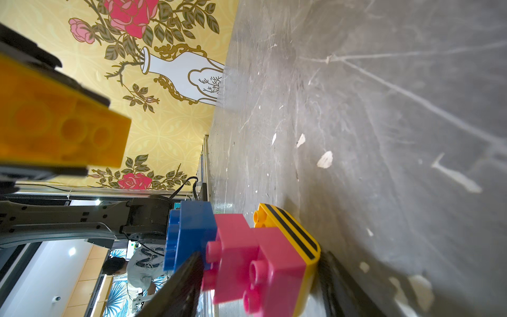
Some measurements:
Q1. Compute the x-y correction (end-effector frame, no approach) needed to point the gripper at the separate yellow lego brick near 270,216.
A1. 0.6cm right; 1.4cm up.

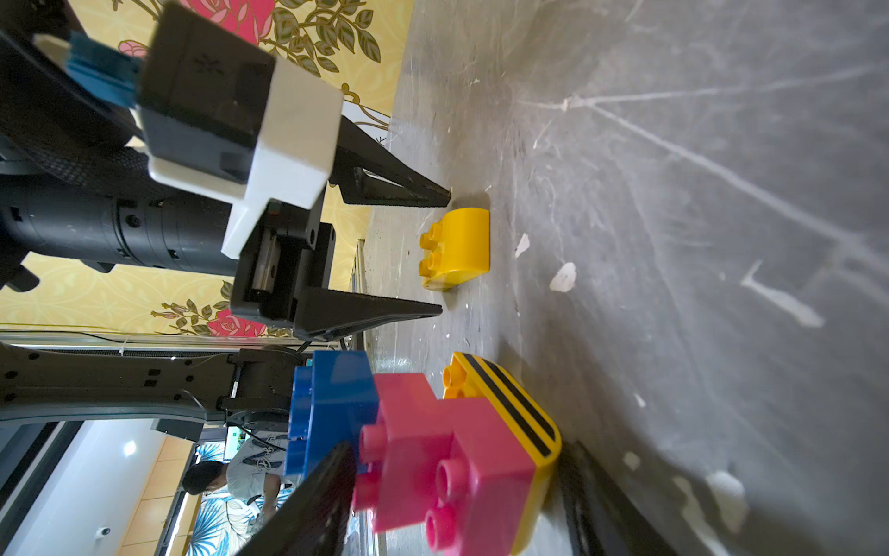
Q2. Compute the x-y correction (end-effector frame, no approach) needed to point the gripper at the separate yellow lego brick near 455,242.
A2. 0.1cm left; 3.9cm up.

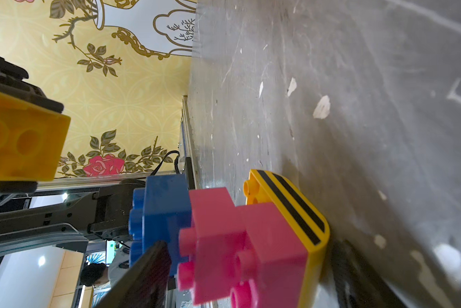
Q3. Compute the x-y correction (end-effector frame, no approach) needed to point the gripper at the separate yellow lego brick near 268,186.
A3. 0.9cm right; 1.6cm up.

